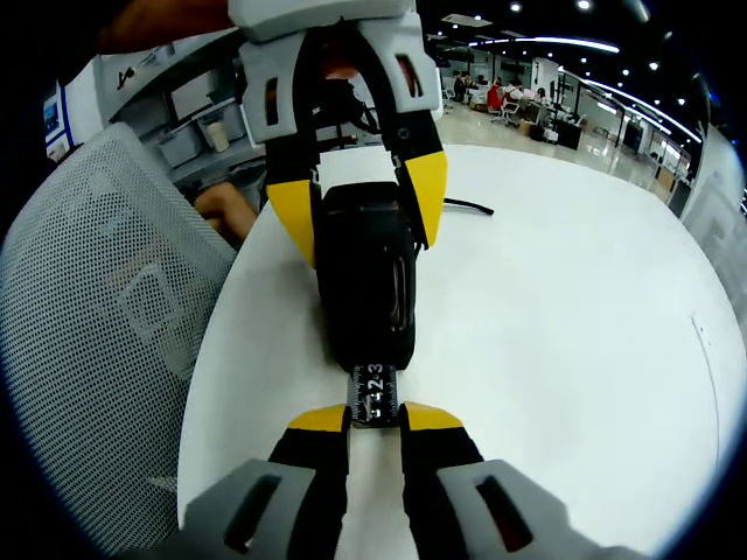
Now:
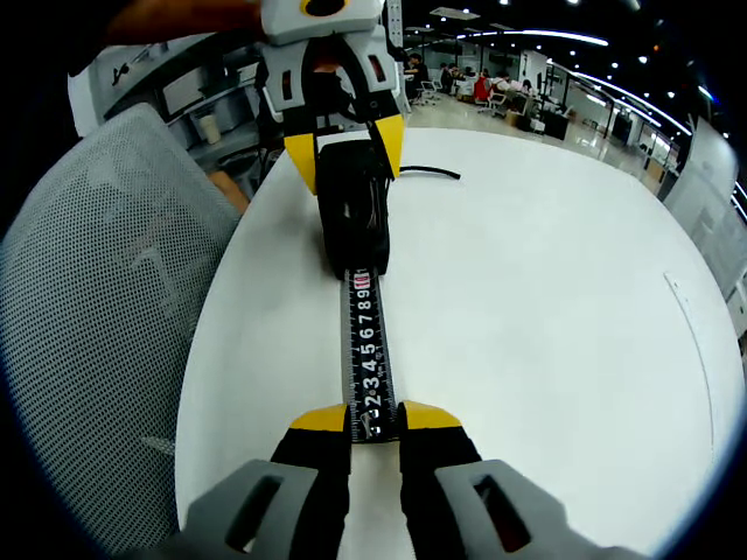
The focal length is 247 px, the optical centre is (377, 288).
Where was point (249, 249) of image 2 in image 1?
[242, 301]
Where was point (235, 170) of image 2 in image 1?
[244, 179]
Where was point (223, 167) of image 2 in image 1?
[232, 176]
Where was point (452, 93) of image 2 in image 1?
[465, 102]
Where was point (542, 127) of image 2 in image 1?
[555, 137]
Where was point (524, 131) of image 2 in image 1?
[537, 141]
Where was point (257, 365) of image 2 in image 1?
hidden
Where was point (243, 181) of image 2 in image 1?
[251, 191]
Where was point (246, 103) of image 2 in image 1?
hidden
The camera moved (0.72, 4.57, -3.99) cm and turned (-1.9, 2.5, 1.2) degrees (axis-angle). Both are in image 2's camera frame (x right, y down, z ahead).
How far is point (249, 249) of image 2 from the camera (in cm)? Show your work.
In image 1: (242, 301)
Lens distortion: too large to triangulate
Depth by eye: about 21.5 cm
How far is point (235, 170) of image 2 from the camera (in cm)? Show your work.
In image 1: (244, 179)
Lens distortion: too large to triangulate
Depth by eye: about 113.7 cm
